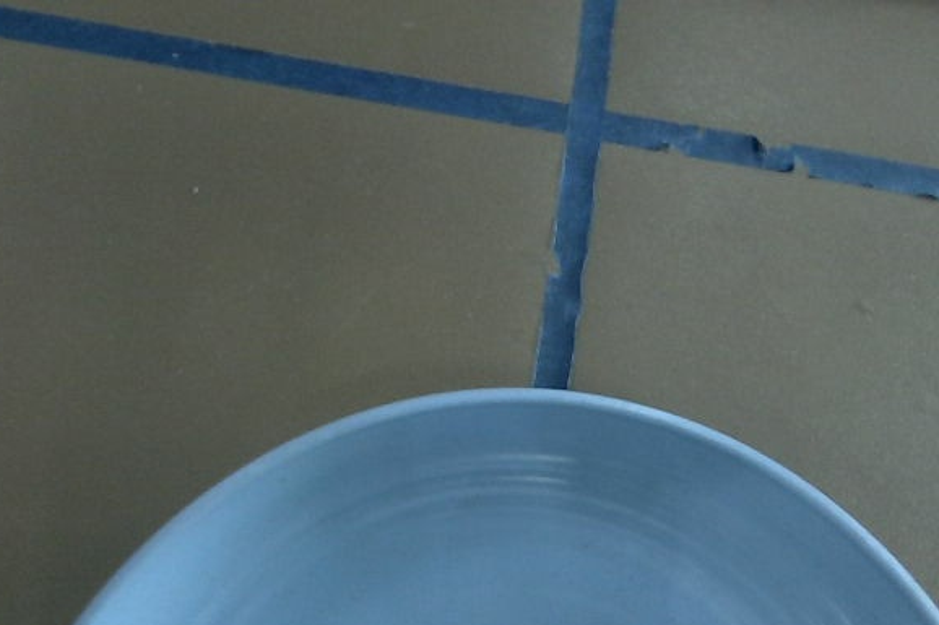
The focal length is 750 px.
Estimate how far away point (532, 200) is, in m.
0.201
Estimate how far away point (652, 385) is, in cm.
18.8
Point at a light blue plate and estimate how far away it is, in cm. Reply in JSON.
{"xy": [548, 583], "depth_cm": 17.2}
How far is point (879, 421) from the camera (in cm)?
18.9
